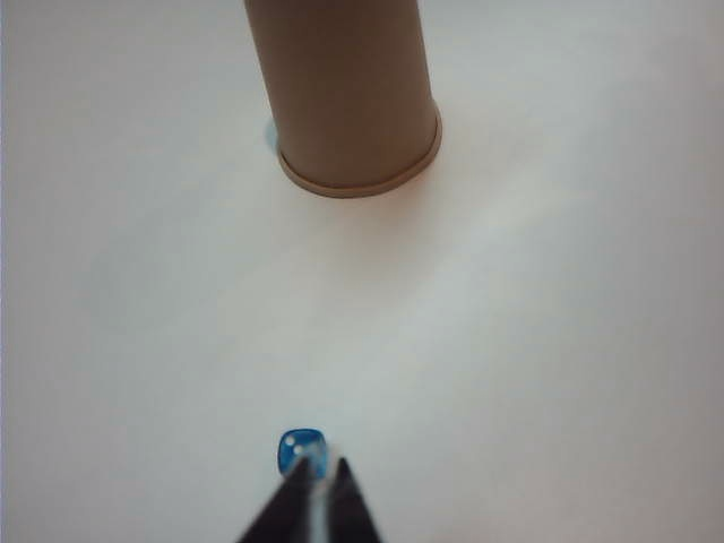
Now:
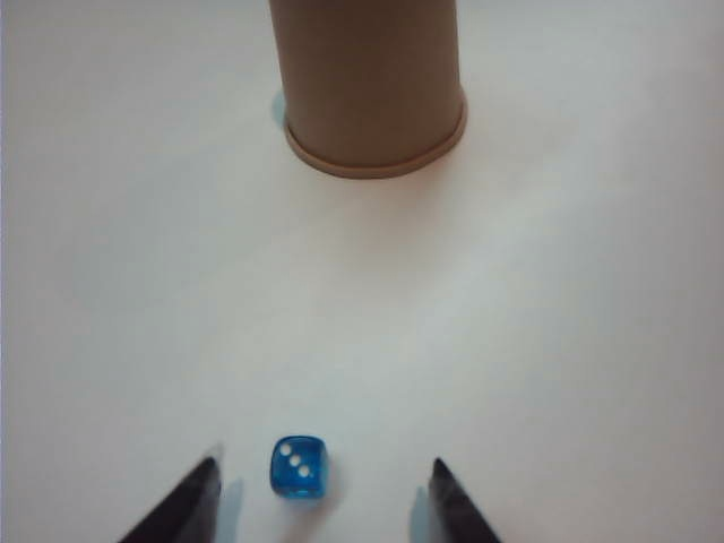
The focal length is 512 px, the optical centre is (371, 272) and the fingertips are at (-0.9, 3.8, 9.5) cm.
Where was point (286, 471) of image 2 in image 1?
[291, 458]
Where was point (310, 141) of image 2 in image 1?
[301, 166]
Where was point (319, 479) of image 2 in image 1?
[318, 463]
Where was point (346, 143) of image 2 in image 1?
[332, 165]
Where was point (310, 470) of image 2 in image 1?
[310, 457]
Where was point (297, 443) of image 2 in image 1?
[299, 434]
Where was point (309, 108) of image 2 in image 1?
[297, 134]
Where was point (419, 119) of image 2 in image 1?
[396, 143]
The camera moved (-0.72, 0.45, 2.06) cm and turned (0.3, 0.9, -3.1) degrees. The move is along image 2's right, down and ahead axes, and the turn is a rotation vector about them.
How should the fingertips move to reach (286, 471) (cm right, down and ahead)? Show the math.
Match in image 1: (291, 458)
Lens distortion: small
Corrected for the turn = (291, 458) rotated by (-0.3, -0.9, 3.1) degrees = (273, 457)
Parallax in y = 457 - 471 = -14 px
Pixels from centre = 457 - 272 = 185 px
Depth = (focal length * move down - pixels from centre * move ahead) / parallax = (512 * 0.45 - 185 * 2.06) / (-14) = (230.4 - 381.1) / (-14) = -150.7 / (-14) = 10.8 cm
Right of the camera = (x - centre x) * depth / focal length = (286 - 371) * 10.8 / 512 = -1.8 cm
Down from the camera = (y - centre y) * depth / focal length = (471 - 272) * 10.8 / 512 = 4.2 cm
Offset = (right, down, depth) - fingertips = (-1.8, 4.2, 10.8) - (-0.9, 3.8, 9.5) = (-0.9, 0.4, 1.3) cm
Between the fingers? maybe
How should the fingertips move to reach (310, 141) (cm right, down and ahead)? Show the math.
Match in image 1: (301, 166)
Lens distortion: small
Corrected for the turn = (301, 166) rotated by (-0.3, -0.9, 3.1) degrees = (299, 165)
Parallax in y = 165 - 141 = 24 px
Pixels from centre = 165 - 272 = -107 px
Depth = (focal length * move down - pixels from centre * move ahead) / parallax = (512 * 0.45 - (-107) * 2.06) / 24 = (230.4 - (-220.42)) / 24 = 450.82 / 24 = 18.8 cm
Right of the camera = (x - centre x) * depth / focal length = (310 - 371) * 18.8 / 512 = -2.2 cm
Down from the camera = (y - centre y) * depth / focal length = (141 - 272) * 18.8 / 512 = -4.8 cm
Offset = (right, down, depth) - fingertips = (-2.2, -4.8, 18.8) - (-0.9, 3.8, 9.5) = (-1.3, -8.6, 9.3) cm
Between the fingers? no
